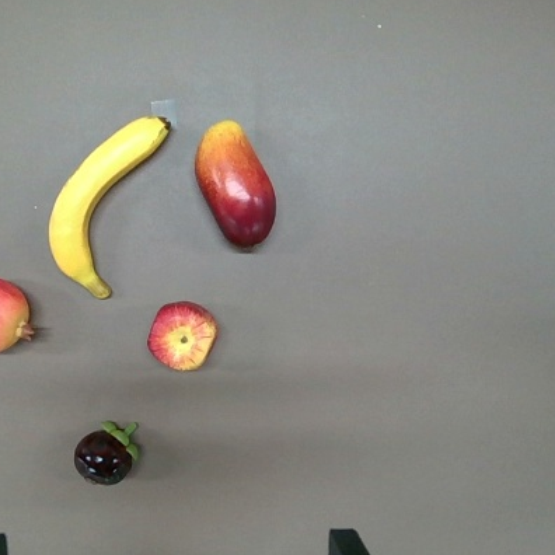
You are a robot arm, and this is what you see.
Q: Based on the wrist camera image, which vertical direction must the end effector shift to point directly at the banana?
1. up
2. down
=> 1.
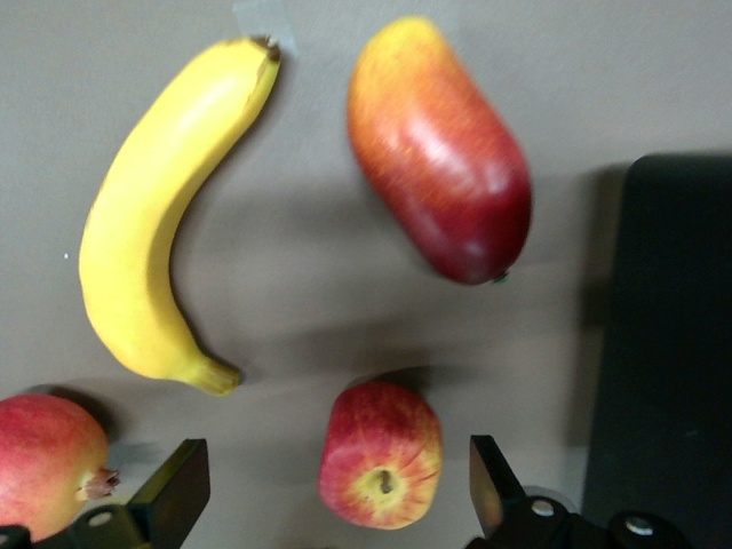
Q: Based on the wrist camera image, which vertical direction must the end effector shift to point directly at the banana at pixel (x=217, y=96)?
1. down
2. up
=> 2.
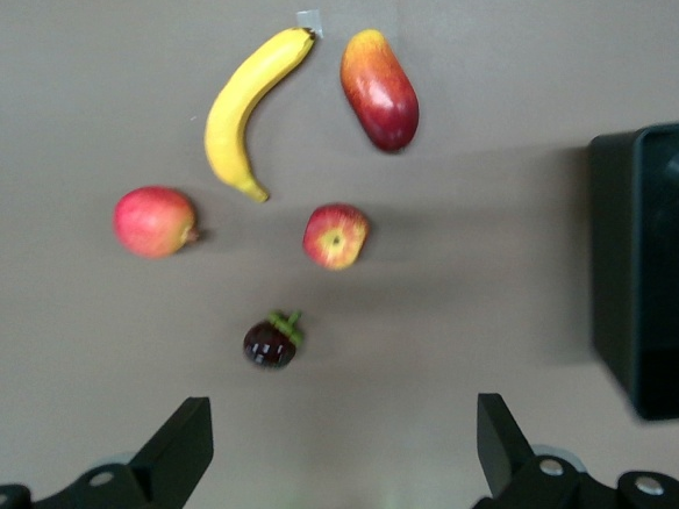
Q: Based on the wrist camera image, which vertical direction must the end effector shift to point directly at the banana?
1. down
2. up
=> 2.
